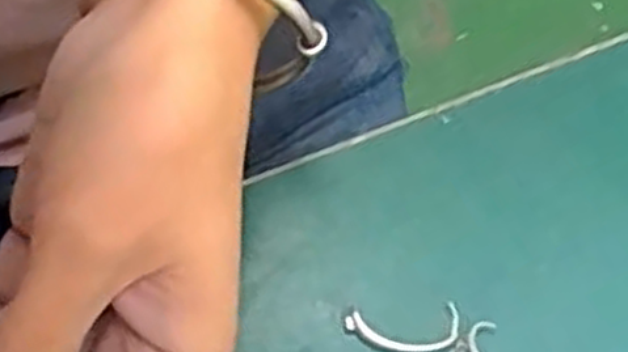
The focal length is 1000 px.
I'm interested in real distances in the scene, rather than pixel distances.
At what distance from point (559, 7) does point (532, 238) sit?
91.6 centimetres

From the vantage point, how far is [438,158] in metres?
0.307

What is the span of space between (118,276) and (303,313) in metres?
0.088

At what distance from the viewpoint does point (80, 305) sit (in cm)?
20.3

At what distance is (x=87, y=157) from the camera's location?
0.675 ft

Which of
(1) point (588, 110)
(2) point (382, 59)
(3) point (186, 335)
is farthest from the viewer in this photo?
(2) point (382, 59)

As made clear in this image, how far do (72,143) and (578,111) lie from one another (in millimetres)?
169

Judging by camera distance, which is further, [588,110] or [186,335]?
[588,110]

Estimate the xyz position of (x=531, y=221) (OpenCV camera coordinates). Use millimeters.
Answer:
(63, 13, 298)

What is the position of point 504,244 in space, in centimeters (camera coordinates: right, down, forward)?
(5.5, 2.0, 29.6)

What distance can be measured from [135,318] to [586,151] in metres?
0.156

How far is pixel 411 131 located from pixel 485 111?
0.076 ft

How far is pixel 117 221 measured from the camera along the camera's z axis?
0.203 metres

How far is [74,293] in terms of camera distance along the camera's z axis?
0.202 metres

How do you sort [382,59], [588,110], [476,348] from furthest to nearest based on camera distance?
[382,59] → [588,110] → [476,348]

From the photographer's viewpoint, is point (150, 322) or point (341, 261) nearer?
point (150, 322)

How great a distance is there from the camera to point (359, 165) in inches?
11.92

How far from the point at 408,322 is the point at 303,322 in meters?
0.029

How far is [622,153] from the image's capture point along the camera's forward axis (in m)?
0.309

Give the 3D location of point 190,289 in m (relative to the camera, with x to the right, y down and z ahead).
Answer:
(-0.027, 0.025, 0.215)

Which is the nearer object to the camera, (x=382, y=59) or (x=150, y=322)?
(x=150, y=322)

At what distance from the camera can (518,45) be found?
1148mm

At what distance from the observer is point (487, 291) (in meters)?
0.290
